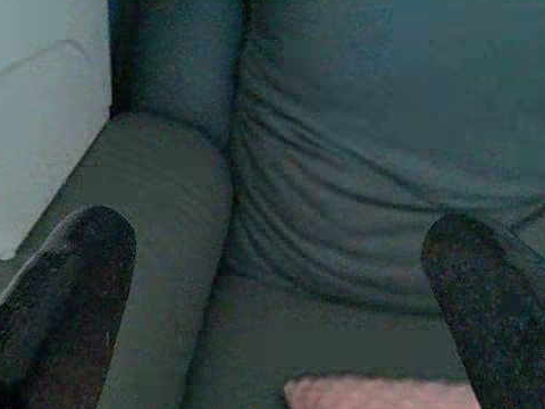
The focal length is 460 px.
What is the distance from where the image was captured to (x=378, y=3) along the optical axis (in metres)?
0.478

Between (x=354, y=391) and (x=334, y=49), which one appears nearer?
(x=354, y=391)

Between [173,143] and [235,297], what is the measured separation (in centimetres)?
17.6

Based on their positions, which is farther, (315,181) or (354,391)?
(315,181)

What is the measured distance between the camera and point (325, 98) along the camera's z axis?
520 mm

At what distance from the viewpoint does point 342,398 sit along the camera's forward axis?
1.320 ft

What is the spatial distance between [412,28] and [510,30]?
0.093m

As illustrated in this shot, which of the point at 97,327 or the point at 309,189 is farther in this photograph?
the point at 309,189

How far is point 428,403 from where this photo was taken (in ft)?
1.321

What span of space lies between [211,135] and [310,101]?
5.03 inches

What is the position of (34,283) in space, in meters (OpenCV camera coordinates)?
(-0.035, 0.012, 0.067)

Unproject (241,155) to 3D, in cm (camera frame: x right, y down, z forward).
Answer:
(-3.8, -6.0, 56.3)

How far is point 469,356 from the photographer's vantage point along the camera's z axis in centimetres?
8.6

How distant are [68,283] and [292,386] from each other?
383mm

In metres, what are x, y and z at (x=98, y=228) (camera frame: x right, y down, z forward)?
(-0.033, 0.005, 0.086)

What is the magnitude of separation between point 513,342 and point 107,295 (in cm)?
6.9

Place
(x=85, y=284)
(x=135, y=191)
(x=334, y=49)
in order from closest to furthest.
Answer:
(x=85, y=284), (x=135, y=191), (x=334, y=49)

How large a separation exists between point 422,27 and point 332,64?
0.321 feet

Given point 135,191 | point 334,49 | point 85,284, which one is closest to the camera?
point 85,284

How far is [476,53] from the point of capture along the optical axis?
0.485m

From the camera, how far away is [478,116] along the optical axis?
51.3cm

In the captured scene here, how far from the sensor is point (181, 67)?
558mm

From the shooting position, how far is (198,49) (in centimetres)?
55.6
